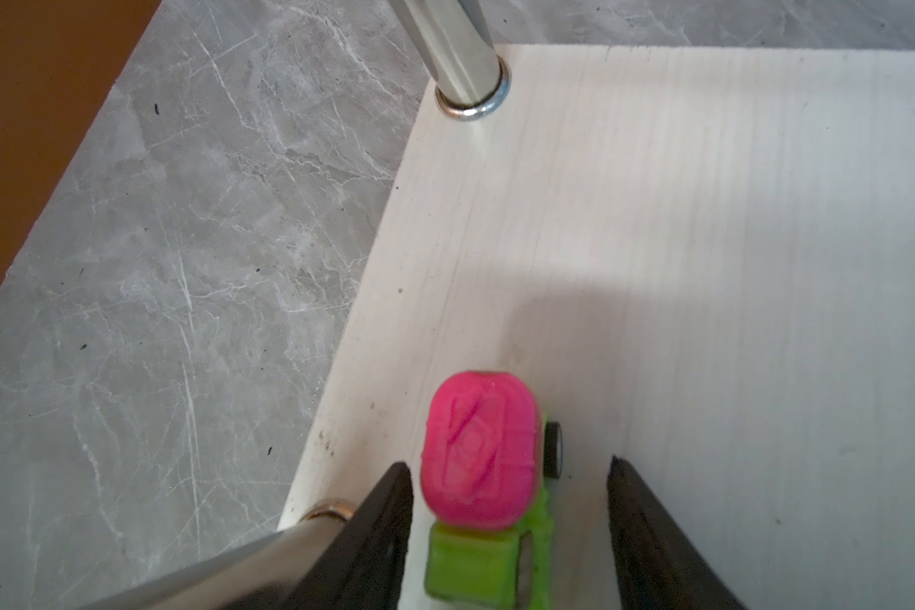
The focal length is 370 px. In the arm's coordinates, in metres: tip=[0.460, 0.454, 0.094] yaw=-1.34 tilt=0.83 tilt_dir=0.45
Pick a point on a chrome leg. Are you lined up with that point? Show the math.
Chrome leg: at (233, 561)
Where the gripper would land if it went straight down: (512, 483)
Offset right in the image ≈ -0.058 m
Offset up in the image ≈ -0.013 m
Image right, in the arm's axes = (cos(yaw), sin(yaw)) = (cos(-1.34), sin(-1.34)) = (0.229, -0.973)
Image up, in the arm's axes = (-sin(yaw), cos(yaw)) = (0.973, 0.229)
Move = offset right · image right + offset up · image up = -0.058 · (0.229, -0.973) + (-0.013) · (0.973, 0.229) = (-0.026, 0.053) m
New position = tip + move = (0.460, 0.454) + (-0.026, 0.053) = (0.434, 0.507) m
Distance to move = √((-0.026)² + 0.053²) = 0.059 m
Lined up (within 0.02 m)? 0.059 ≥ 0.02, so no
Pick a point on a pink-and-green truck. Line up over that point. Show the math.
Pink-and-green truck: at (478, 459)
Where the gripper would land if it went straight down: (512, 483)
Offset right in the image ≈ -0.001 m
Offset up in the image ≈ 0.008 m
Image right, in the arm's axes = (cos(yaw), sin(yaw)) = (cos(-1.34), sin(-1.34)) = (0.229, -0.973)
Image up, in the arm's axes = (-sin(yaw), cos(yaw)) = (0.973, 0.229)
Move = offset right · image right + offset up · image up = -0.001 · (0.229, -0.973) + 0.008 · (0.973, 0.229) = (0.008, 0.003) m
New position = tip + move = (0.460, 0.454) + (0.008, 0.003) = (0.468, 0.457) m
Distance to move = √(0.008² + 0.003²) = 0.009 m
Lined up before moving (within 0.02 m)? 0.009 < 0.02, so yes
